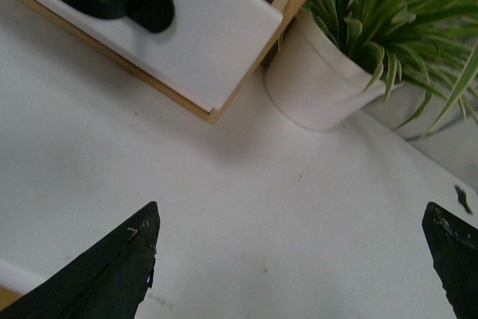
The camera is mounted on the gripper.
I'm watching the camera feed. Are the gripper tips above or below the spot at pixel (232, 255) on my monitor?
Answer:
above
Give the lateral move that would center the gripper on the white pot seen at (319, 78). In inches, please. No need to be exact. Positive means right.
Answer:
3
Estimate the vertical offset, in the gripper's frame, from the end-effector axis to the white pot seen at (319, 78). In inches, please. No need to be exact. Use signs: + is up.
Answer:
-3
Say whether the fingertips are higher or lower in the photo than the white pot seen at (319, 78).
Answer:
lower
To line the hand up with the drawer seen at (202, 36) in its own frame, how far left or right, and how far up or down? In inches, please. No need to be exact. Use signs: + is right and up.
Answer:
[-2, 1]
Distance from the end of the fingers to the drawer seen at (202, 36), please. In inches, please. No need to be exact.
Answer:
5
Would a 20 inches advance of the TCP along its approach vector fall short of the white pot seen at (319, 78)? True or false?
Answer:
false
